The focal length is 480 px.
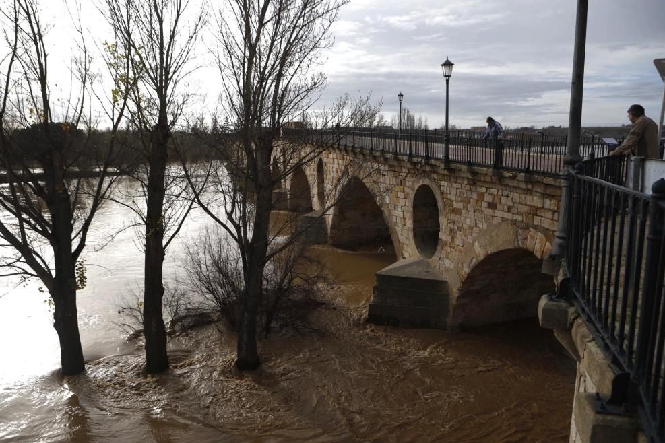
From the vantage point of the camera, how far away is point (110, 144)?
29.0ft

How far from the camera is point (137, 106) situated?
8361mm

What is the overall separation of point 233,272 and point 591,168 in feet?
30.7

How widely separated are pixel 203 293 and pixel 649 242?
11586mm

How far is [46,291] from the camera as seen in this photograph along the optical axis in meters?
15.0

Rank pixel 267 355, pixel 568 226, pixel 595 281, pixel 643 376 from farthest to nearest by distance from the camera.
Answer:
pixel 267 355, pixel 568 226, pixel 595 281, pixel 643 376

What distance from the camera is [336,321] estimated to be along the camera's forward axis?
12409 millimetres

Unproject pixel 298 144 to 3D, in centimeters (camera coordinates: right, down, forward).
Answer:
(-64, -147, 909)

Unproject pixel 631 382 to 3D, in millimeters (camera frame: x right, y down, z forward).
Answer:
(1308, 703, 2079)

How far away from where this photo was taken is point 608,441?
2050 mm

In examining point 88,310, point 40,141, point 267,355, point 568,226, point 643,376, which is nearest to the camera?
point 643,376

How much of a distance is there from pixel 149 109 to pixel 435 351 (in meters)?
7.73

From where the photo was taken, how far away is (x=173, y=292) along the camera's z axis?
13.6 meters

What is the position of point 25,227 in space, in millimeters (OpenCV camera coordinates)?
(-6075, 126, 9402)

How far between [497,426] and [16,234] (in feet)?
34.7

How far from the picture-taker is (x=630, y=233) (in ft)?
7.07

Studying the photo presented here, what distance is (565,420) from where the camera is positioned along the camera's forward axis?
26.8 feet

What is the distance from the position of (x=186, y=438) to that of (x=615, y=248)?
6721 mm

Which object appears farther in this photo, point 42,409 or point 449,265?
point 449,265

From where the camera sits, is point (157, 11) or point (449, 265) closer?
point (157, 11)

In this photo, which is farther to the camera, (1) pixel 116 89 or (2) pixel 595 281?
(1) pixel 116 89

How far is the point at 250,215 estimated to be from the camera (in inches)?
436

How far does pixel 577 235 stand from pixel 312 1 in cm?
722
